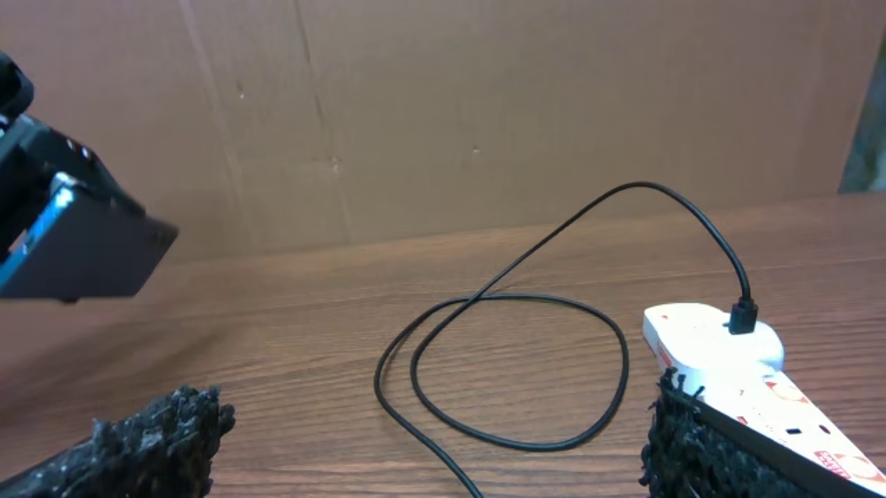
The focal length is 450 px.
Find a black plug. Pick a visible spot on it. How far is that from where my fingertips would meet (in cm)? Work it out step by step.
Where the fingertips would meet: at (438, 411), depth ~ 9.5 cm
Black plug: at (742, 318), depth ~ 28.1 cm
Ahead = object depth - fingertip depth = 28.1 - 9.5 = 18.6 cm
Right of the fingertips ~ 19.2 cm
Down from the fingertips ~ 1.1 cm
Straight-line distance = sqrt(ahead**2 + right**2 + down**2) = sqrt(18.6**2 + 19.2**2 + 1.1**2) = 26.8 cm
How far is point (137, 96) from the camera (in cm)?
58.4
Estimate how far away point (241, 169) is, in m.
0.617
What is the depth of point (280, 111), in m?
0.581
